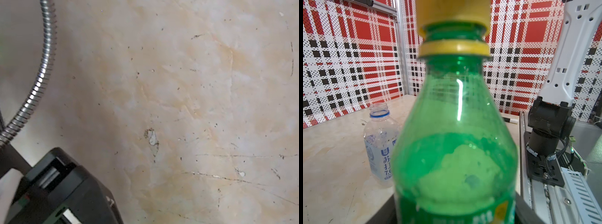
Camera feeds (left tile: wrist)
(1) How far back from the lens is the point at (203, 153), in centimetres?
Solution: 37.6 centimetres
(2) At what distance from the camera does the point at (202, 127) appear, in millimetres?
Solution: 386 millimetres
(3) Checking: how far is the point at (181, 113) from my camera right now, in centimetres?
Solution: 39.1 centimetres
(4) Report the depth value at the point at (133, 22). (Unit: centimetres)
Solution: 42.3 centimetres
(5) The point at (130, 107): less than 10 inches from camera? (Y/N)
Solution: N
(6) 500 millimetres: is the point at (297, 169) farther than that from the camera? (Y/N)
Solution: N
